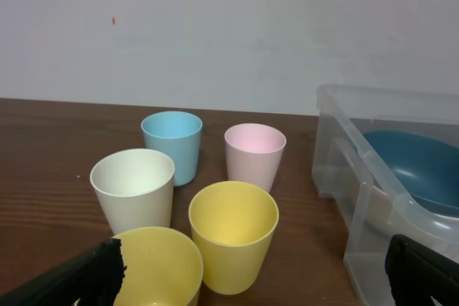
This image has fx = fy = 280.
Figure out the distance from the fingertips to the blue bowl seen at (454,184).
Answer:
14.3 inches.
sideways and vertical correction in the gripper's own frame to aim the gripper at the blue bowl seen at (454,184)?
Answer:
Right by 10.3 inches; down by 4.6 inches.
